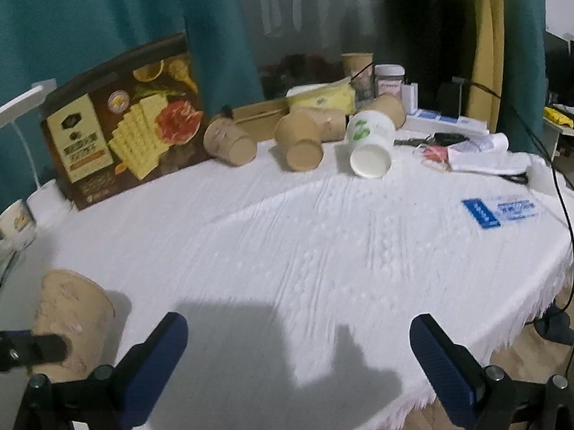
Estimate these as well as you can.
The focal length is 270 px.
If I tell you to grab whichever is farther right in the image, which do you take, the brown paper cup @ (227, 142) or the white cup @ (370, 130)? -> the white cup
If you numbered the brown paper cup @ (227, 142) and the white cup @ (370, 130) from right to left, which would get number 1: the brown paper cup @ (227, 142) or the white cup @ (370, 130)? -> the white cup
